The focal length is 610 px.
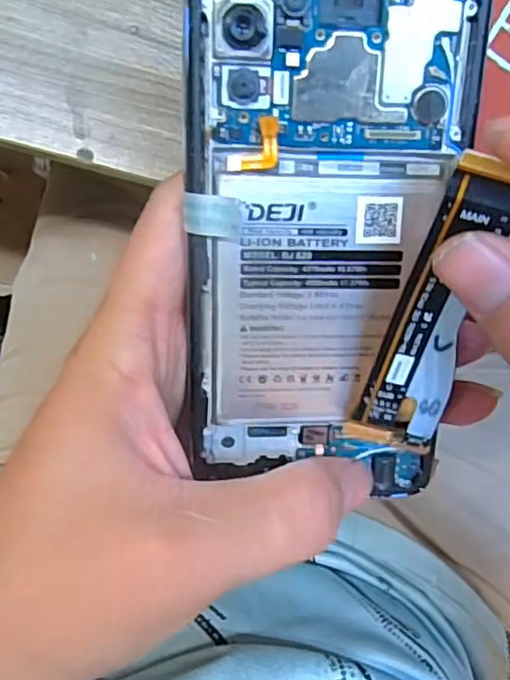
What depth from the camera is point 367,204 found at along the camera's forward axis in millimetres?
157

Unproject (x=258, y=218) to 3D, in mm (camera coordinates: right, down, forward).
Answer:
(1, -32, 157)

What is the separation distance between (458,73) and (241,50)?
5.5 centimetres

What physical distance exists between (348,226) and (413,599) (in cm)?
28.3

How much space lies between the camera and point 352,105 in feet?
0.489

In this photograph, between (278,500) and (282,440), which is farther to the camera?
(282,440)

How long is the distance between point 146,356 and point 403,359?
0.068 metres

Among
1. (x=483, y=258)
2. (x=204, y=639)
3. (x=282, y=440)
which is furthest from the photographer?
(x=204, y=639)

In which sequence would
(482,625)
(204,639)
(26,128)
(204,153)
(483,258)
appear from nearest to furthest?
1. (483,258)
2. (204,153)
3. (26,128)
4. (204,639)
5. (482,625)

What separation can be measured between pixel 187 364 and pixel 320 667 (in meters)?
0.187

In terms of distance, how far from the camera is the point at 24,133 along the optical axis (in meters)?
0.231

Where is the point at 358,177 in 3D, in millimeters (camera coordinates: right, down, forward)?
(27, -42, 156)

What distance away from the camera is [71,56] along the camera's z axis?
0.230 metres

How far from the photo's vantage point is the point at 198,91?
0.481ft

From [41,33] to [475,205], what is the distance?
0.181 meters

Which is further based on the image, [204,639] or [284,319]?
[204,639]

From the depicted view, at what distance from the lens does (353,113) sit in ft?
0.492

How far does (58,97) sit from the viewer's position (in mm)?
230

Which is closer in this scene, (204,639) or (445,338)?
(445,338)

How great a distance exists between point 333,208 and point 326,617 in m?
0.241

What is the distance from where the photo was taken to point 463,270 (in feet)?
0.442

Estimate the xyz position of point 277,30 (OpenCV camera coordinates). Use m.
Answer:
(0.005, -0.073, 0.141)

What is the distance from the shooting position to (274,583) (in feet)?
1.083
